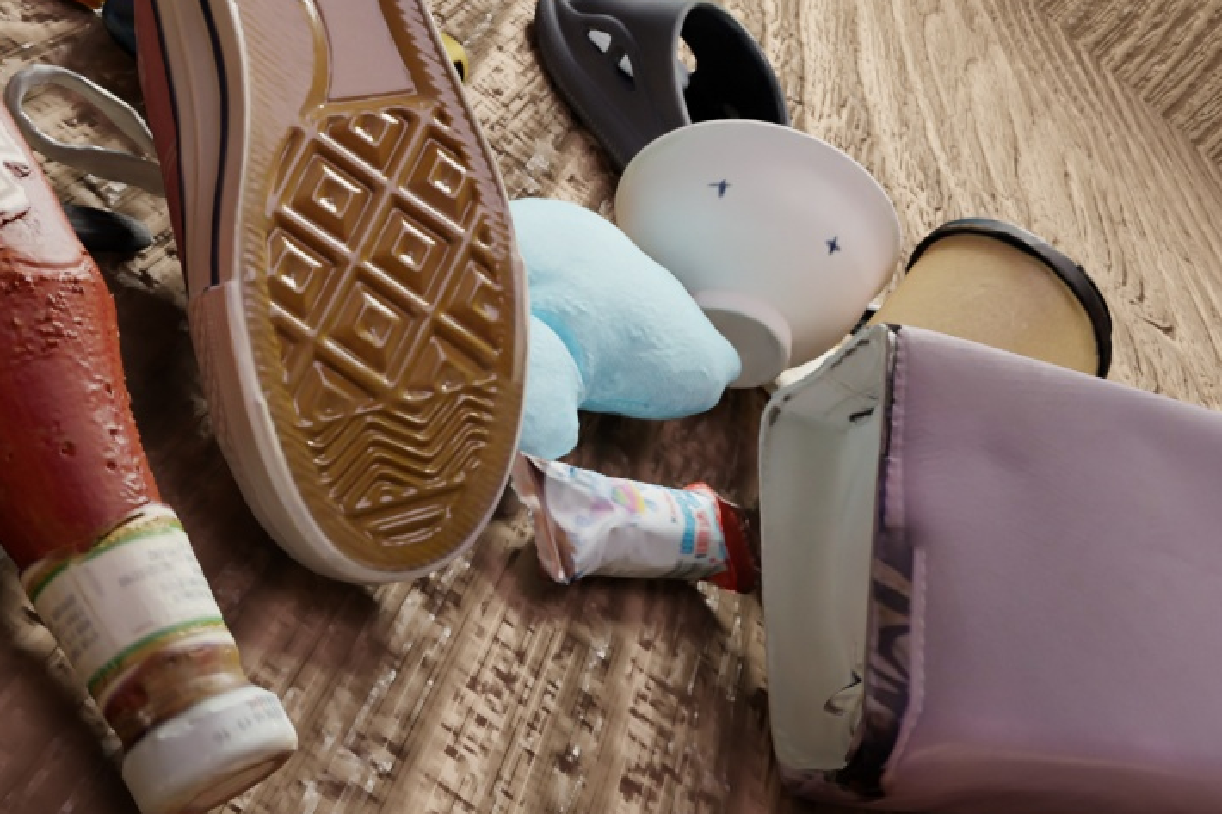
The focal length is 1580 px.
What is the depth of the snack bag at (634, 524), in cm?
50.4
